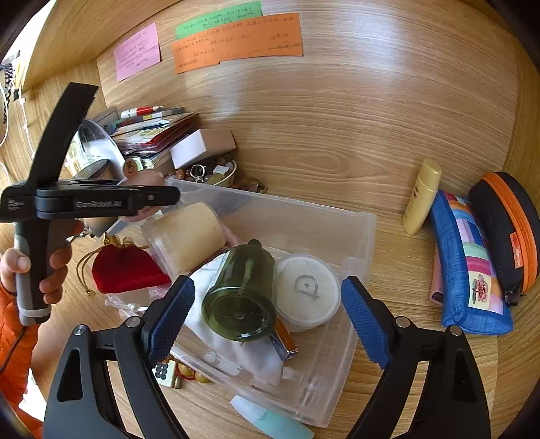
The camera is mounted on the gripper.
Any idea how wide the dark green dropper bottle is, in centimetres? Leave out the unit. 3.4
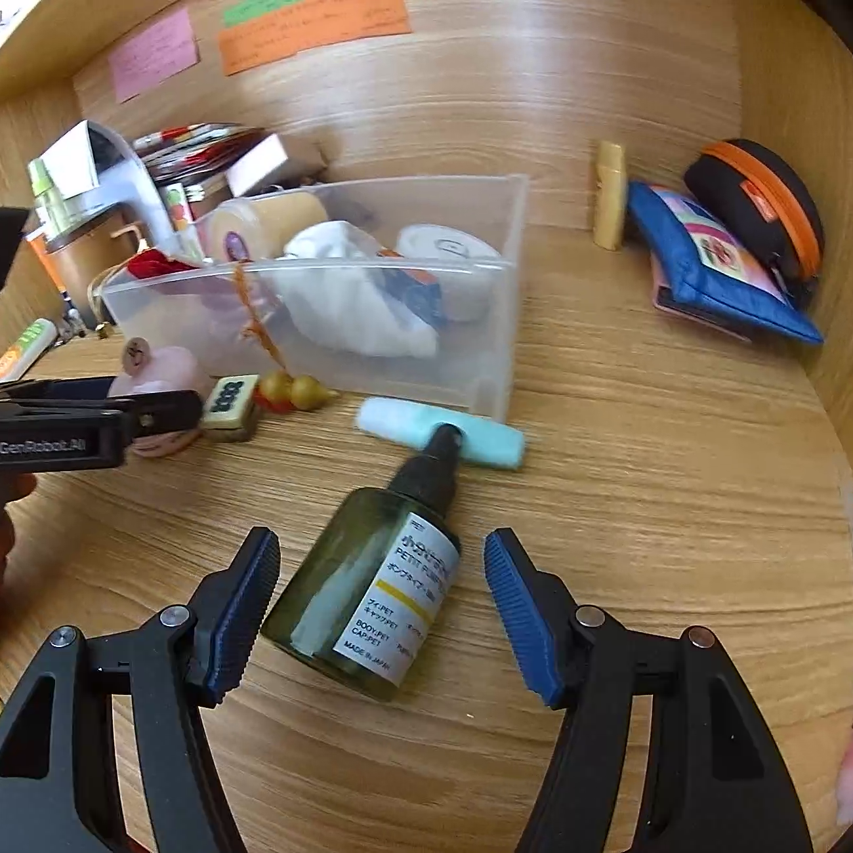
Any idea how wide the dark green pump bottle is, in centimetres? Leave out the unit. 3.8
